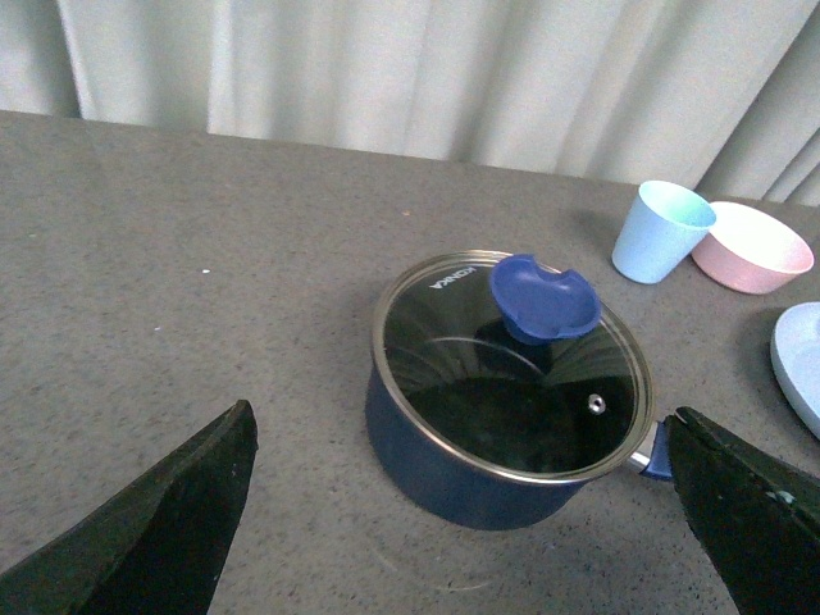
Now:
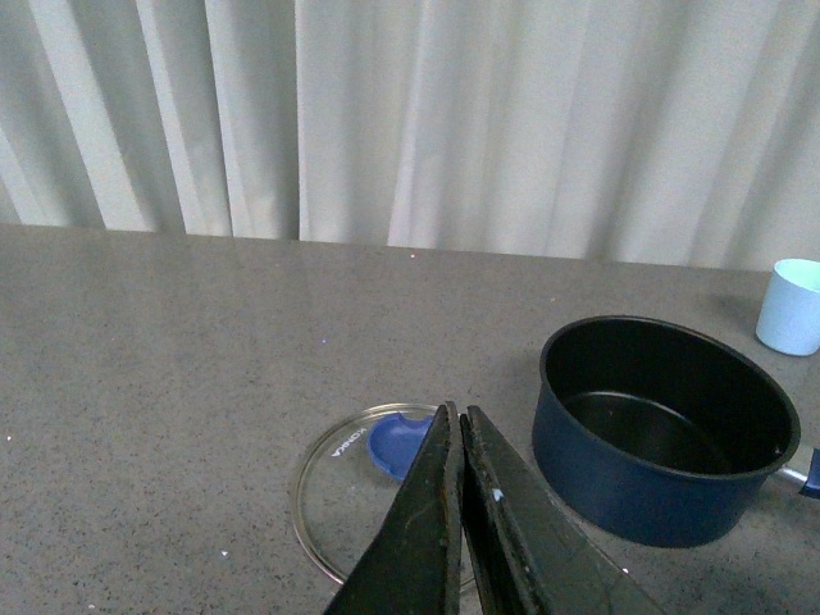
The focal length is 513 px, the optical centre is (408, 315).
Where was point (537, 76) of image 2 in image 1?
out of view
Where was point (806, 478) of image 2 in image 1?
[648, 461]
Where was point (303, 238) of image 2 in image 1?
[86, 116]
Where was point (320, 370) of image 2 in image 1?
[98, 318]
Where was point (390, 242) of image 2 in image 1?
[210, 129]
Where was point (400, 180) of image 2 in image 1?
[215, 44]
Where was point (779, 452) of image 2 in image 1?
[625, 428]
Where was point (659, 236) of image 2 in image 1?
[527, 139]
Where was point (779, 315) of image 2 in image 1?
[636, 243]
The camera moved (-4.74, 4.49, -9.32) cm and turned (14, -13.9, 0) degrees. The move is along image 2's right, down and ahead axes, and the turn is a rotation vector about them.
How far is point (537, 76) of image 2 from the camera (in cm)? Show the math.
Same point in image 1: out of view, so can't triangulate
Depth by eye: about 59.5 cm
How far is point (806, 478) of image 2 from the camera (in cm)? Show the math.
Same point in image 1: (648, 461)
Lens distortion: small
Without the rotation = (648, 461) rotated by (-14, 13.9, 0) degrees = (868, 653)
Disparity in y = 653 - 478 = 175 px
Pixels from centre = 653 - 315 = 338 px
Depth = (focal length * move down - pixels from centre * move ahead) / disparity = (513 * 4.49 - 338 * (-9.32)) / 175 = (2303.37 - (-3150.16)) / 175 = 5453.53 / 175 = 31.2 cm
